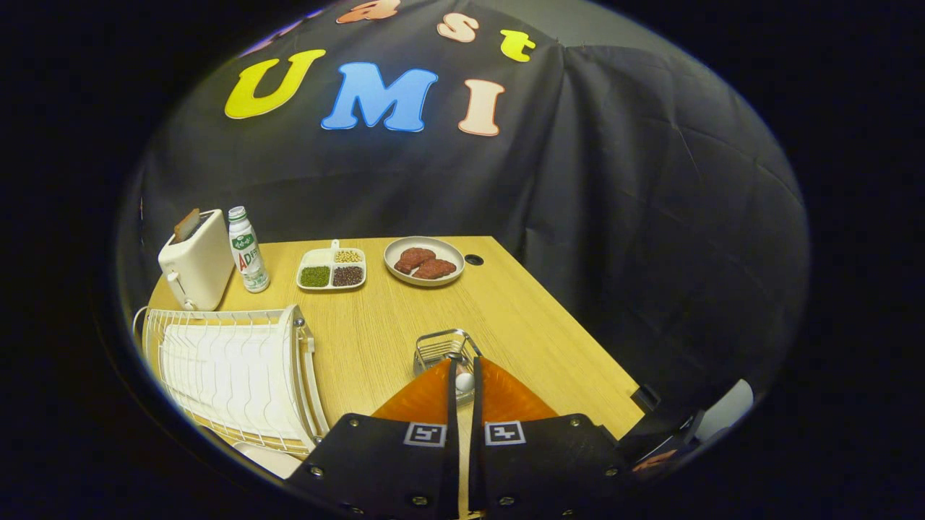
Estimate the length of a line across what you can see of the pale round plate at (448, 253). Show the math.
Real size ≈ 19.2 cm
Opposite edges: (385, 261), (464, 261)
Size in pixels = 464 − 385 = 79 px
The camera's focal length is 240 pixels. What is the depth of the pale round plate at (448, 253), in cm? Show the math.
Depth = focal length × real size / size in pixels = 240 × 19.2 / 79 = 58.3 cm
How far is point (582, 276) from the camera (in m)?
0.90
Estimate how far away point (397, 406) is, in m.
0.08
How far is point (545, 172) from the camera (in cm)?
89.7
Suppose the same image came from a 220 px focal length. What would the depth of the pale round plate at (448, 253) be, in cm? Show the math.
Depth = focal length × real size / size in pixels = 220 × 19.2 / 79 = 53.5 cm
